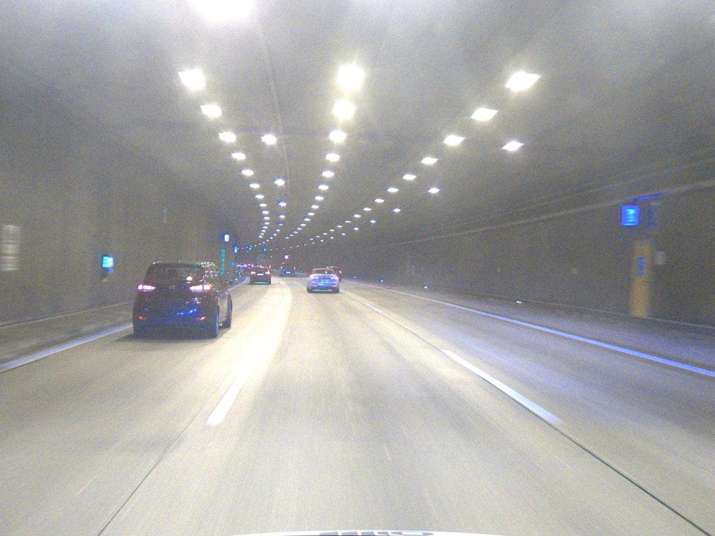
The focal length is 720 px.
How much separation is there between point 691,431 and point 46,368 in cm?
873

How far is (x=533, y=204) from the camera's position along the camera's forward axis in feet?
103

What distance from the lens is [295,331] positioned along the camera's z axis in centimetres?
1727

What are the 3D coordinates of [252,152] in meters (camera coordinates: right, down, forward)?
(-3.58, -3.72, 24.40)

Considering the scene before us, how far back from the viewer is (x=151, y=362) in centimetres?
1156

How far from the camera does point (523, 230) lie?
111 ft

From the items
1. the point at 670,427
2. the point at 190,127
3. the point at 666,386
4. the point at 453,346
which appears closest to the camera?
the point at 670,427

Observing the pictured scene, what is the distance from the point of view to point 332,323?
1966 cm

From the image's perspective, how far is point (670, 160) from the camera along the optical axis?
753 inches

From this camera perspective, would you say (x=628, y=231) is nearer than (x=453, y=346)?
No

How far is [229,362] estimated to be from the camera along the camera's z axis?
11.6 meters

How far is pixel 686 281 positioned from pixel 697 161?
3393 millimetres

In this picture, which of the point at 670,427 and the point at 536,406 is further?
the point at 536,406

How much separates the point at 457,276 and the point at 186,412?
130ft

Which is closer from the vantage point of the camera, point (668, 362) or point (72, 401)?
point (72, 401)

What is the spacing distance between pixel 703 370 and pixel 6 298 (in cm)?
1277

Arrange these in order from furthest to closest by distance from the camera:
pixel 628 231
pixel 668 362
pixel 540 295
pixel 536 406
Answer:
pixel 540 295
pixel 628 231
pixel 668 362
pixel 536 406

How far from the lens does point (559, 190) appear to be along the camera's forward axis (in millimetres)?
28568

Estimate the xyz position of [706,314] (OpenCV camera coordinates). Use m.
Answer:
(8.79, 1.12, 18.42)

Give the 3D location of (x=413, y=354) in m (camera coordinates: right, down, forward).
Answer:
(1.00, 1.48, 12.98)

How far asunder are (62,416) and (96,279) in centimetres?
1391

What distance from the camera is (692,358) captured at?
12.8m

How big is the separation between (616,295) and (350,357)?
1421 centimetres
